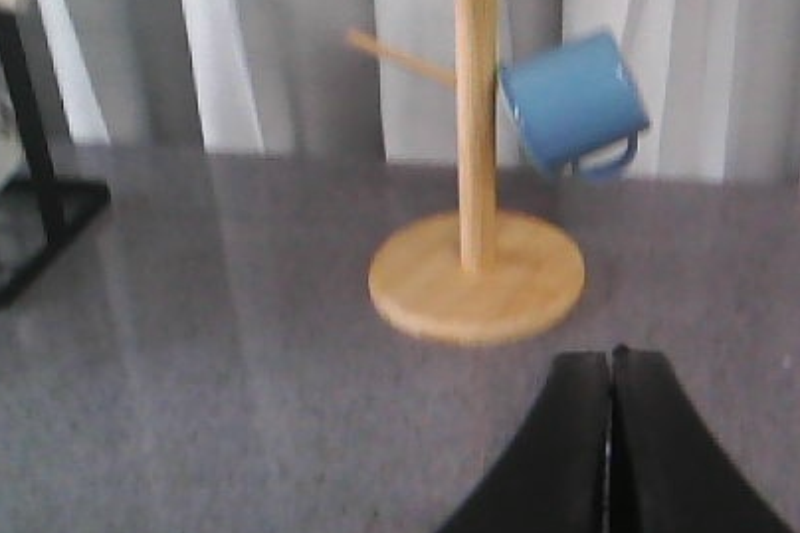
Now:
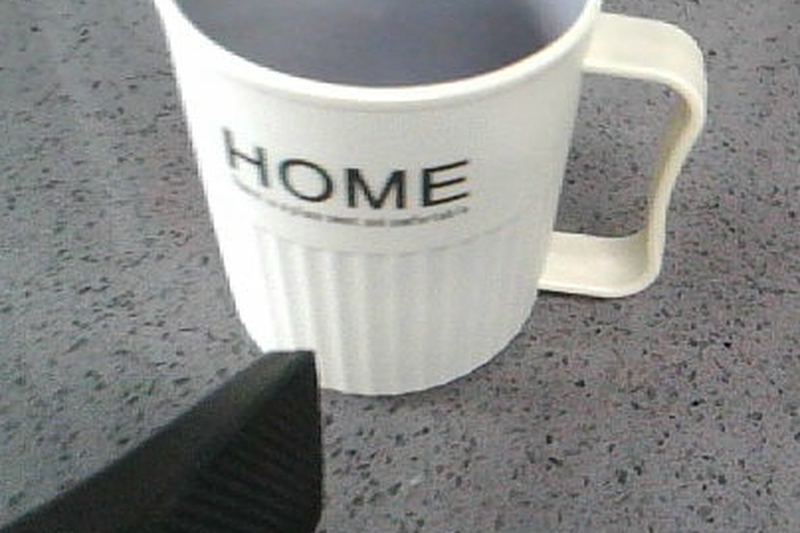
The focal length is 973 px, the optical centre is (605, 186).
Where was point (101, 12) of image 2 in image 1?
[382, 495]
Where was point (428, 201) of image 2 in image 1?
out of view
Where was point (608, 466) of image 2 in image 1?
out of view
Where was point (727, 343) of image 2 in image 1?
out of view
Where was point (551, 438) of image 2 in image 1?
out of view
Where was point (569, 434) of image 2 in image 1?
out of view
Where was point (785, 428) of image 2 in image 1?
out of view
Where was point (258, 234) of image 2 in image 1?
out of view
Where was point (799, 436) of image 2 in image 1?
out of view
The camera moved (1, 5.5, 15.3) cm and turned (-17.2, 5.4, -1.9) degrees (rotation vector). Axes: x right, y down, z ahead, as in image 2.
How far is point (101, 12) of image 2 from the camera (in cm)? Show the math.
Match in image 1: (382, 495)
Lens distortion: small
Corrected for the turn = (382, 495) rotated by (17.2, -5.4, 1.9) degrees = (290, 188)
Parallax in x = 290 − 101 = 189 px
Pixels from centre = 290 − 605 = -315 px
Depth = (focal length × move right − pixels from centre × move ahead) ÷ parallax = (973 × 1 − (-315) × 15.3) ÷ 189 = (973 − (-4819.5)) ÷ 189 = 5792.5 ÷ 189 = 30.6 cm
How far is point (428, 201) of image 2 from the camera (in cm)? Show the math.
Match in image 1: out of view, so can't triangulate
Depth ≈ 18.1 cm
